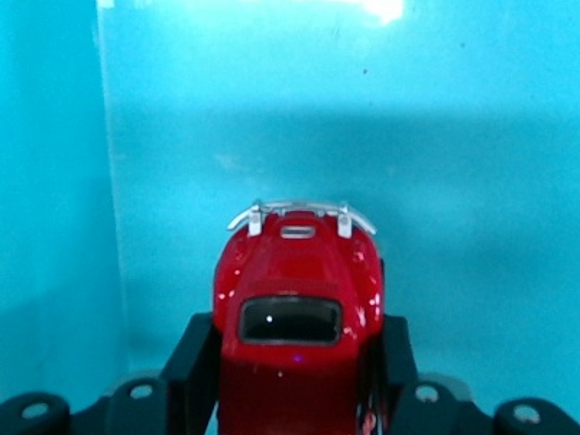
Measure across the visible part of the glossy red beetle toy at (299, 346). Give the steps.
Physical size ≈ 3.3 cm
Opposite edges: (223, 346), (370, 346)
Size in pixels = 370 - 223 = 147 px
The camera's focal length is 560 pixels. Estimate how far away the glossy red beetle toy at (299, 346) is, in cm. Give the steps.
Distance = focal length * physical size / size in pixels = 560 * 3.3 / 147 = 12.6 cm
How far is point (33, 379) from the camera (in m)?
0.174
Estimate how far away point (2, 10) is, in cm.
16.2
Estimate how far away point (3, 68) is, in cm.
16.3
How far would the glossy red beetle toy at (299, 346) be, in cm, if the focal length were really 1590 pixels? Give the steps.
Distance = focal length * physical size / size in pixels = 1590 * 3.3 / 147 = 35.7 cm
